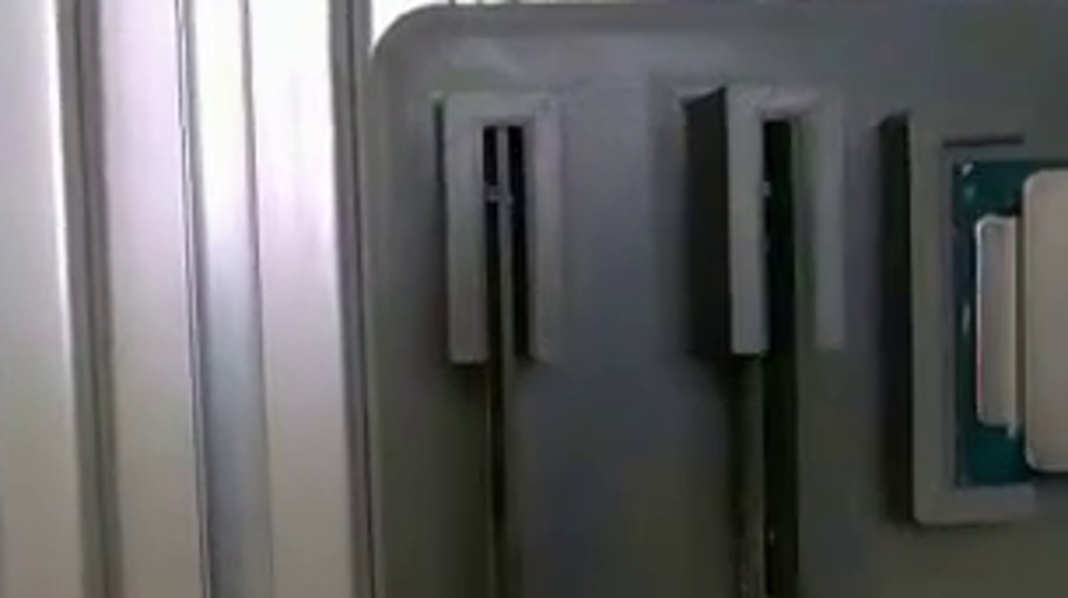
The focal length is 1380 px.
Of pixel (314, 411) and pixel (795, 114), pixel (795, 114) is higher.
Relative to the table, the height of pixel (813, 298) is 0.028 m.
